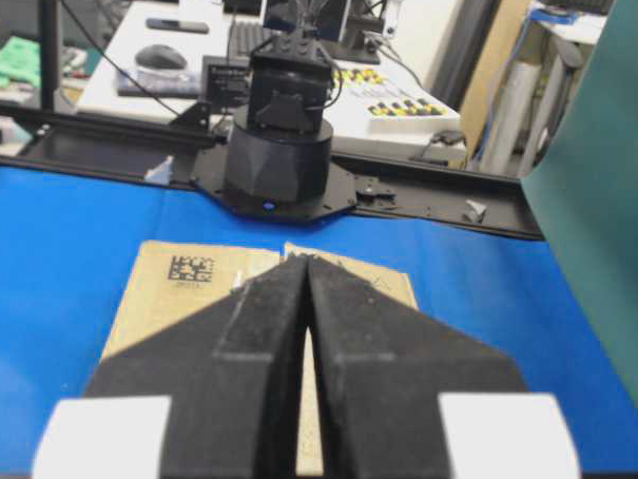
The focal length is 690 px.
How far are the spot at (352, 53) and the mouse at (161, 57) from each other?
48.2 cm
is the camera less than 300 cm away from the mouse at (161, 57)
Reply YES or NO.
YES
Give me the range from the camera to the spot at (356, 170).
97.5 cm
